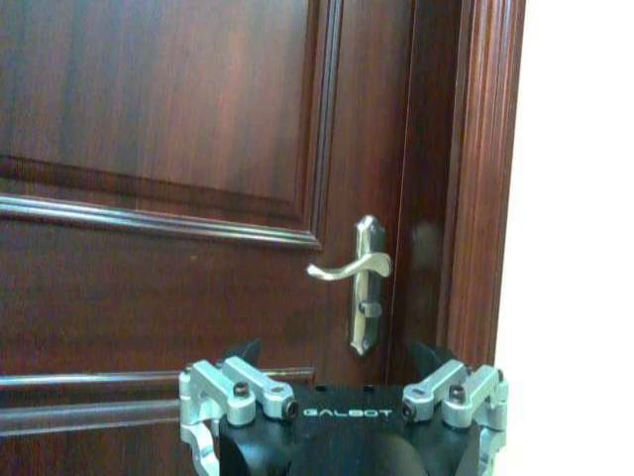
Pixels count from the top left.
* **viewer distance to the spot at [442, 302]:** 38.6 centimetres.
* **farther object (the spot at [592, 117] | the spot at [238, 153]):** The spot at [592, 117].
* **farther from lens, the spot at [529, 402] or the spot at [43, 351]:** The spot at [529, 402].
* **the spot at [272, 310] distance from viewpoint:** 41.1 centimetres.
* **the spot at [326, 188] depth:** 43.0 centimetres.
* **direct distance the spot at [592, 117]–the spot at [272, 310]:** 49.0 centimetres.
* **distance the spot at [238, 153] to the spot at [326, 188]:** 11.9 centimetres.
